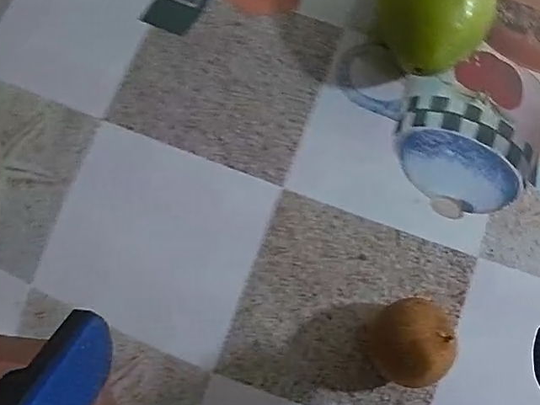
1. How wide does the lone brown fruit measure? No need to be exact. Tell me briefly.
I'd estimate 1 inch.
